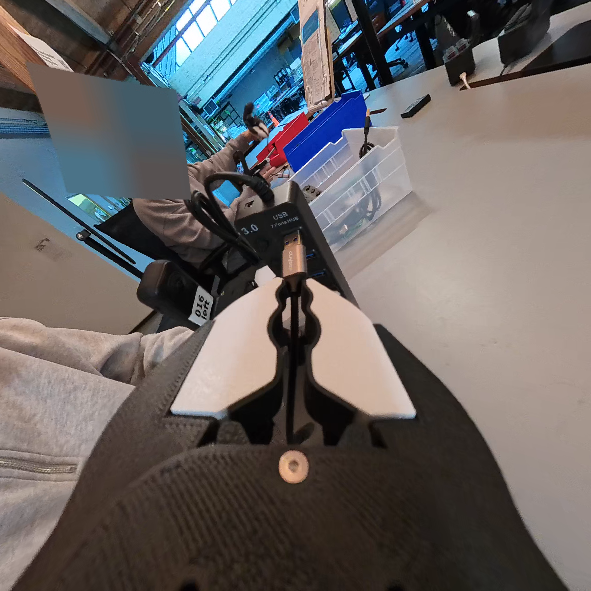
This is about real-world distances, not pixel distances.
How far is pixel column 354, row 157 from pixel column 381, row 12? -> The distance is about 461.8 cm.
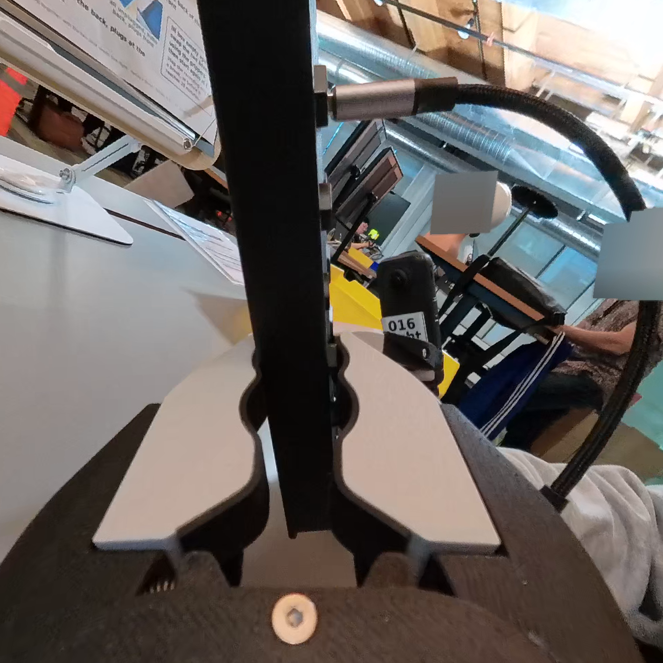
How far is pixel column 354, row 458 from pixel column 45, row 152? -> The distance is about 425.9 cm.
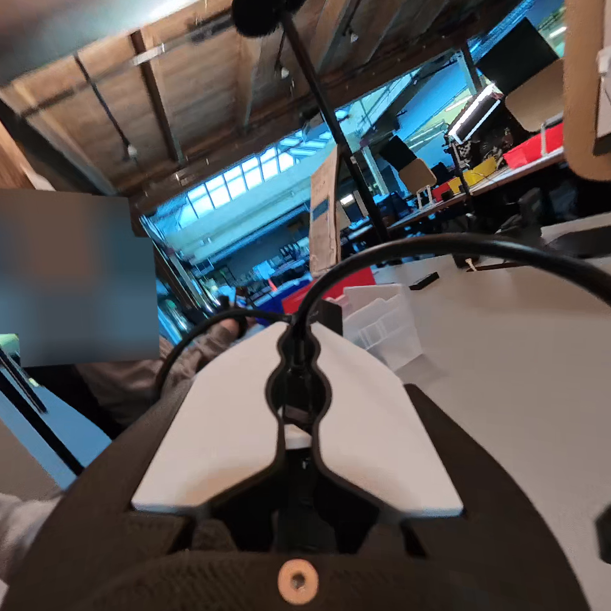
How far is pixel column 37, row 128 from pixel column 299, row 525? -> The distance is about 451.6 cm.
